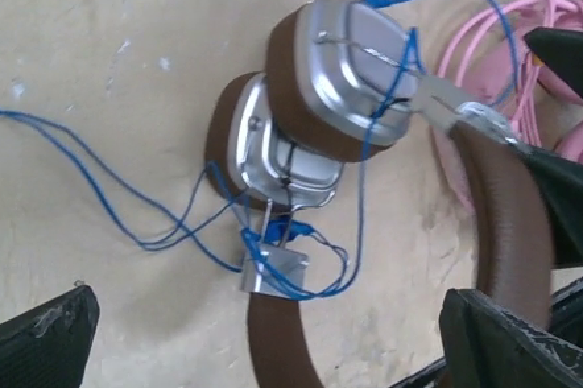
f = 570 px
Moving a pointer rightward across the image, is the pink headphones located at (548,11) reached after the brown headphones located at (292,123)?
yes

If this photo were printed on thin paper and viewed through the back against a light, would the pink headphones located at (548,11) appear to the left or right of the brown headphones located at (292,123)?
left

